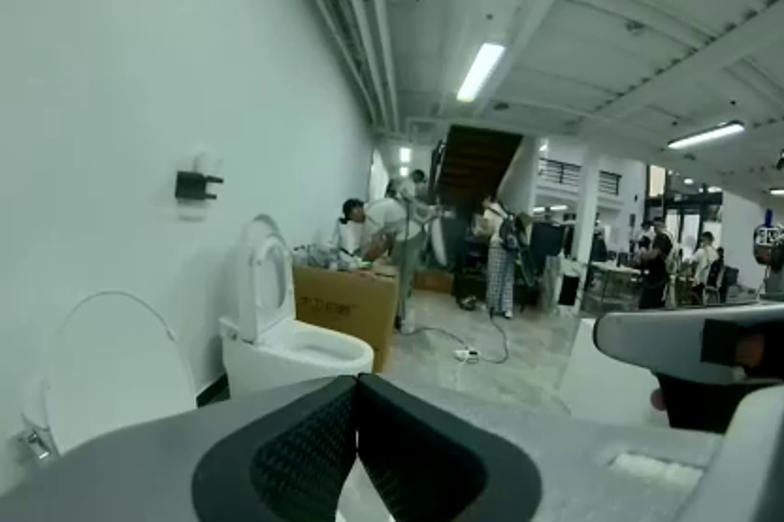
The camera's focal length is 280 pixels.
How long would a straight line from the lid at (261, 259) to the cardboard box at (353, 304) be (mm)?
Approx. 778 millimetres.
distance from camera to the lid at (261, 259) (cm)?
Approx. 116.5 centimetres.
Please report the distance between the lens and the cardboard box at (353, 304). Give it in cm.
Approx. 175.2 centimetres.
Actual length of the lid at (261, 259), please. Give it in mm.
Approx. 527 millimetres.
